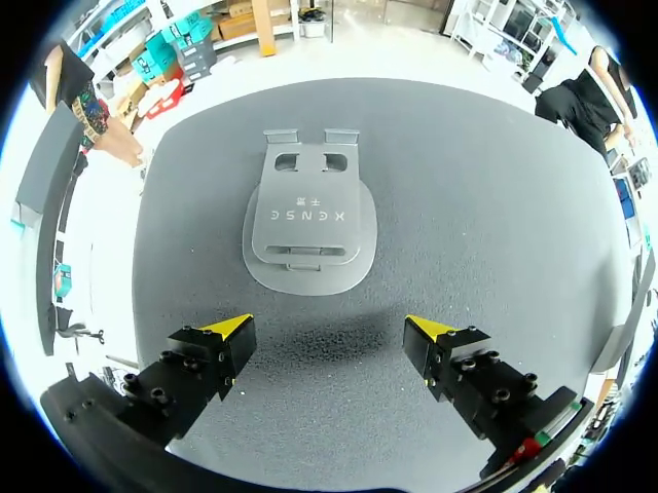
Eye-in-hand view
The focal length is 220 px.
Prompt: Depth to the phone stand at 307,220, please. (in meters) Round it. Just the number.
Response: 0.12

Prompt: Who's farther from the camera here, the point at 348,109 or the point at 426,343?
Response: point at 348,109

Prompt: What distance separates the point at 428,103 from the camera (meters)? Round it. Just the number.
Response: 0.16

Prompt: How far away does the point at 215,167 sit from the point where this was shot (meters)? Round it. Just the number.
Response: 0.14

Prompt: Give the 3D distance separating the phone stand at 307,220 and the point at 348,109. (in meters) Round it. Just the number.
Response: 0.11

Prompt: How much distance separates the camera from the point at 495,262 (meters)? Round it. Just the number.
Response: 0.13

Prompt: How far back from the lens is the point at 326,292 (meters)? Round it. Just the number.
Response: 0.12

